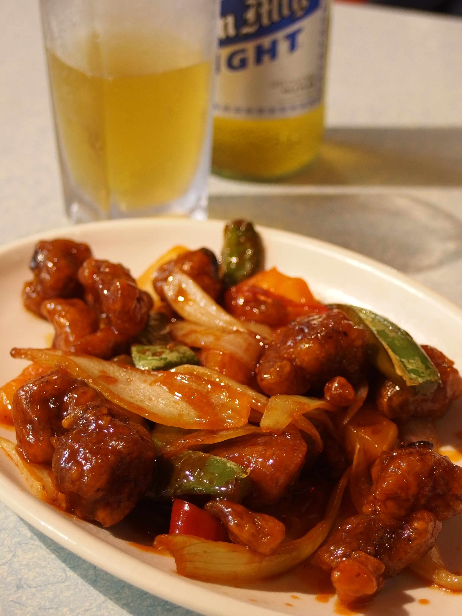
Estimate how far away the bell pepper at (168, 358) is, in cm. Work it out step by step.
Edges: (132, 358), (196, 355)
True size ~ 2.1 cm
Apparent size = sqrt((196 - 132)**2 + (358 - 355)**2) = 64 px
Focal length ~ 1070 px
Distance = focal length * true size / apparent size = 1070 * 2.1 / 64 = 35.1 cm
